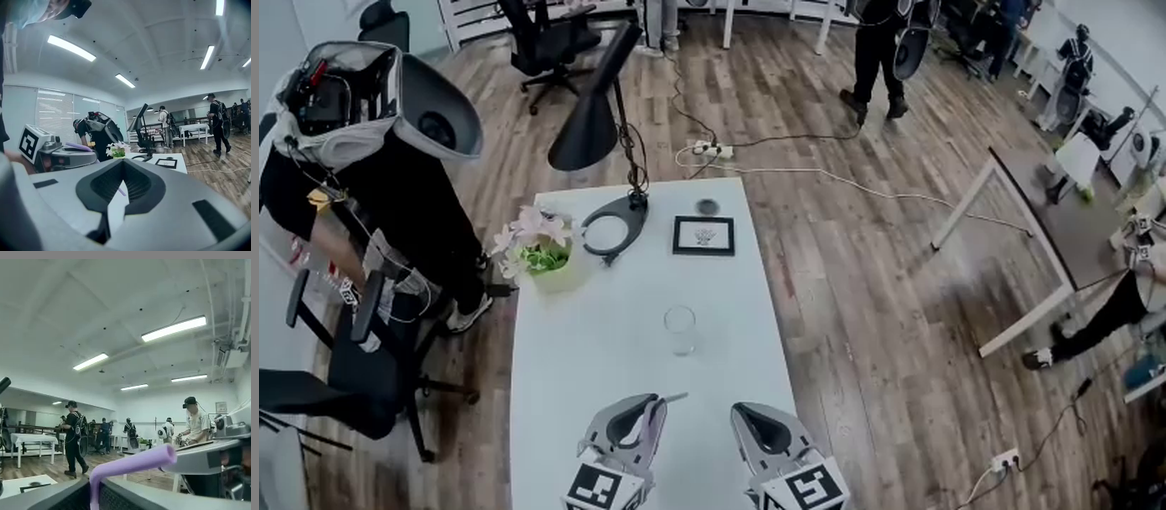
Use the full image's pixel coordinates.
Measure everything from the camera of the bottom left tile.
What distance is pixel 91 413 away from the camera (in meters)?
5.484

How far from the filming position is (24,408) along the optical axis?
3.711m

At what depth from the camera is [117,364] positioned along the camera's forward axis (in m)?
4.841

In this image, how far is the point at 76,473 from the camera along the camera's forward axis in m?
1.988

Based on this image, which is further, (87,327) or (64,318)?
(87,327)

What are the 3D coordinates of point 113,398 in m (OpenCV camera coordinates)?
(-0.577, 0.665, 6.415)

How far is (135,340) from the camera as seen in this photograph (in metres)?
3.887

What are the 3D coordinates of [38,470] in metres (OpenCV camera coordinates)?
(-1.772, 1.763, 1.800)

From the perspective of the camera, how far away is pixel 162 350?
410.7 cm

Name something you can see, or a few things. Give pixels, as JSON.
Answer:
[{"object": "bent purple straw", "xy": [94, 508]}]

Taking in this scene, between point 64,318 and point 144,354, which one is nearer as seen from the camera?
point 64,318

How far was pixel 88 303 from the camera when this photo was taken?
2673 millimetres

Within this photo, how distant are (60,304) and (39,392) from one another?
2.724 metres

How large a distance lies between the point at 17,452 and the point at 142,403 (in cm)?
541.3

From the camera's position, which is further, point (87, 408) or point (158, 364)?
point (87, 408)

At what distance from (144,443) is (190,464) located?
6.834 ft

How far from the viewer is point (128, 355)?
14.199 ft

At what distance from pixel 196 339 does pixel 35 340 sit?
459.7 centimetres
